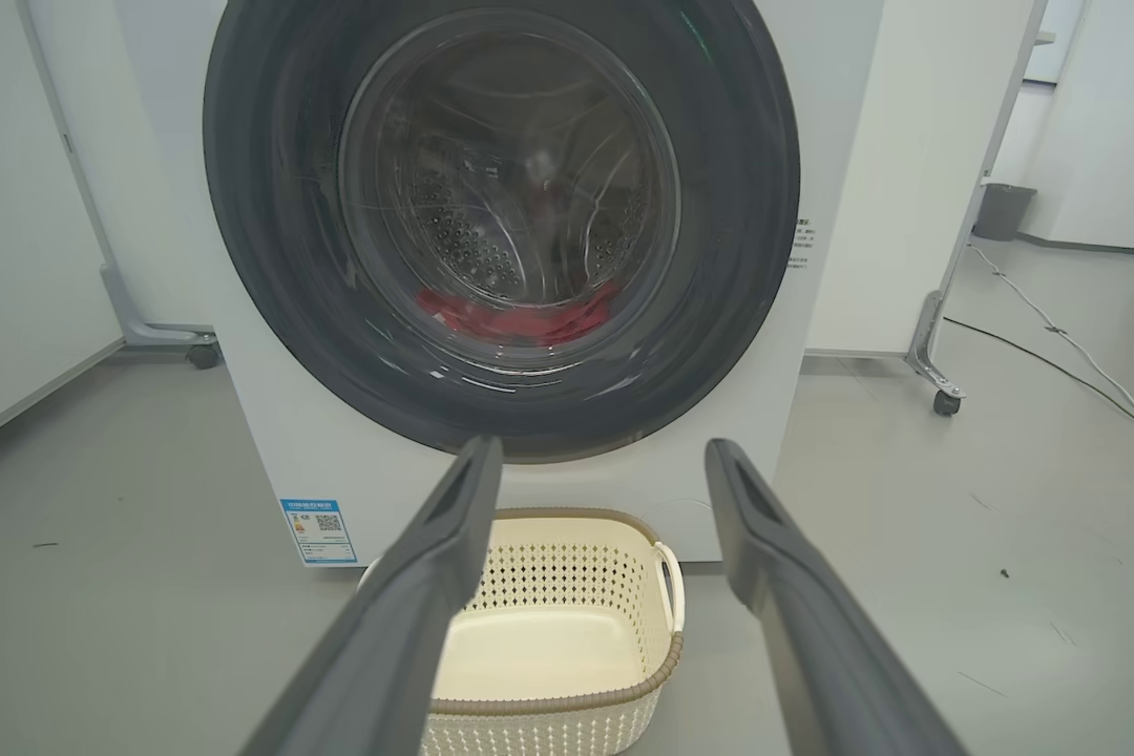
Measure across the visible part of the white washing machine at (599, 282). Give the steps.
Physical size ≈ 52.3 cm
Endpoints: (206, 282), (818, 282)
Apparent size = 818 - 206 = 612 px
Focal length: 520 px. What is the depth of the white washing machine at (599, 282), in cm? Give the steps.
Distance = focal length * physical size / apparent size = 520 * 52.3 / 612 = 44.4 cm
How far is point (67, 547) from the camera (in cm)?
59.9
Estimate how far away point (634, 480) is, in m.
0.55
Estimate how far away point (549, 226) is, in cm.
46.7
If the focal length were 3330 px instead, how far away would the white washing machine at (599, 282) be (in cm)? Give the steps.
Distance = focal length * physical size / apparent size = 3330 * 52.3 / 612 = 284.6 cm
